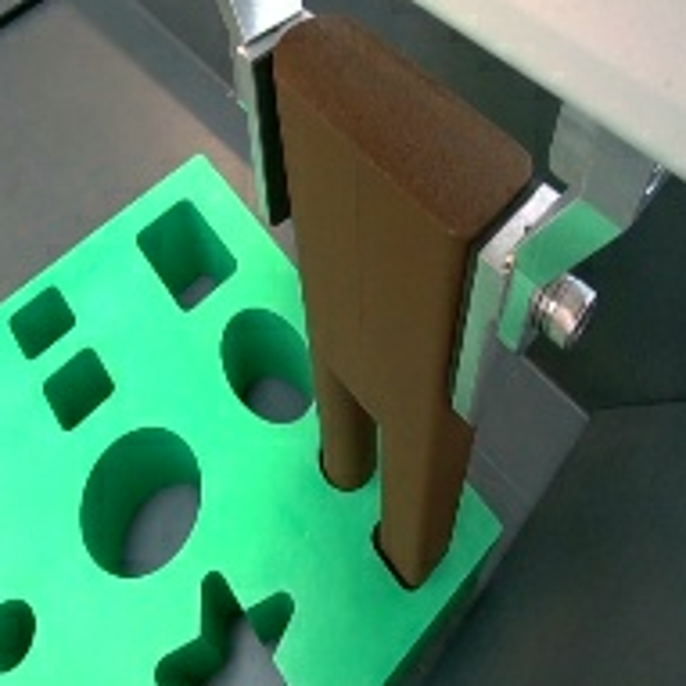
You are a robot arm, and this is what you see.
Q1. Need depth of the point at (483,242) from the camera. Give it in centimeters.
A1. roughly 11cm

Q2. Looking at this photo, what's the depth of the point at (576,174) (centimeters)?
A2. roughly 10cm

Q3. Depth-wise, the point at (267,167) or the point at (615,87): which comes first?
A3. the point at (615,87)

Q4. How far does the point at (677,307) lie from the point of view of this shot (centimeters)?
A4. roughly 25cm

